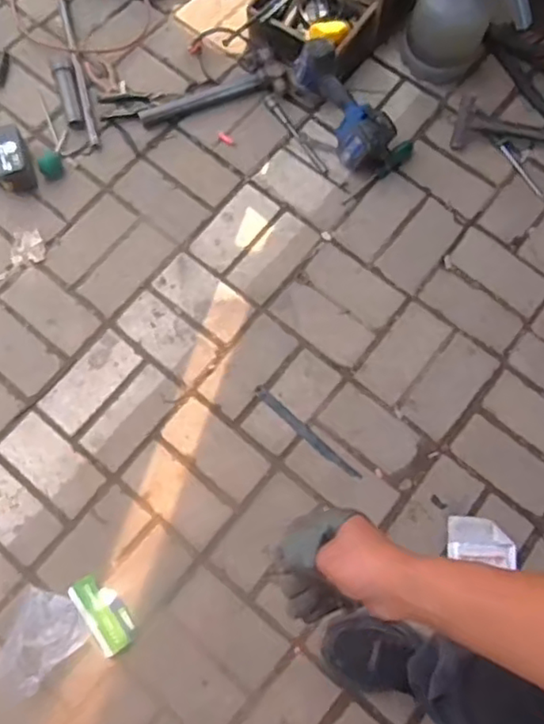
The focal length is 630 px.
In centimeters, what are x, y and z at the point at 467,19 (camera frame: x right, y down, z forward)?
(36.0, -63.3, 113.7)

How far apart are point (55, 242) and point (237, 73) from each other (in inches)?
20.02

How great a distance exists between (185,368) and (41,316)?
285mm

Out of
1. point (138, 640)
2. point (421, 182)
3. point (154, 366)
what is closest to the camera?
point (138, 640)

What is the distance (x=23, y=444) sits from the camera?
1064 millimetres

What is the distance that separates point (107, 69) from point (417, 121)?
0.641m

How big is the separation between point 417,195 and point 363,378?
0.380 meters

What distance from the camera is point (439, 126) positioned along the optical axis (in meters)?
1.245

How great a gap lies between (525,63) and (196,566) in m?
1.153

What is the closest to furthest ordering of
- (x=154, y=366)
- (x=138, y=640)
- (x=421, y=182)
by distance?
(x=138, y=640), (x=154, y=366), (x=421, y=182)

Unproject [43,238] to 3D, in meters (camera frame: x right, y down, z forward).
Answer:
(-0.436, -0.235, 1.160)

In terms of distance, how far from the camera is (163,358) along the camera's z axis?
1.110 metres

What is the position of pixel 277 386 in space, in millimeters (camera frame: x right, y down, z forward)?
(9, 42, 1110)

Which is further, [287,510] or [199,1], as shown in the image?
[199,1]

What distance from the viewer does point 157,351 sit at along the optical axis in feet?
3.652

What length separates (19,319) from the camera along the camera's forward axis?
1121 millimetres

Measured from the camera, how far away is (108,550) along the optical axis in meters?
1.036

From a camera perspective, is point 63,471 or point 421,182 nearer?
point 63,471

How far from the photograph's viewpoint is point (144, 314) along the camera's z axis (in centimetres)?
113.3

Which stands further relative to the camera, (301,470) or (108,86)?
(108,86)

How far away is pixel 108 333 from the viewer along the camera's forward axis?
3.681 ft

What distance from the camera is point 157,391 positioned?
109.7 cm

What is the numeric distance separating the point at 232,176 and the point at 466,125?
473 millimetres
